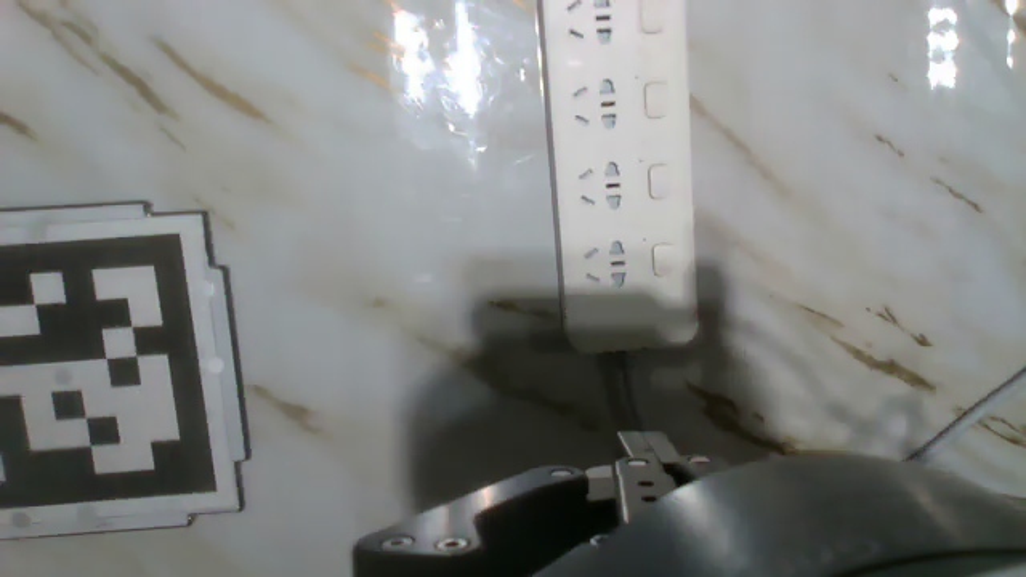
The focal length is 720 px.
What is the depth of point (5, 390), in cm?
40.5
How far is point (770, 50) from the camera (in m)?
0.41
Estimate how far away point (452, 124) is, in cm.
40.7
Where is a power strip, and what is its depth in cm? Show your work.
Pixel: (614, 40)
Endpoints: (553, 176), (689, 170)
Apparent size = √((689 - 553)² + (176 - 170)²) = 136 px
Real size ≈ 7.4 cm
Depth = focal length × real size / apparent size = 720 × 7.4 / 136 = 39.2 cm
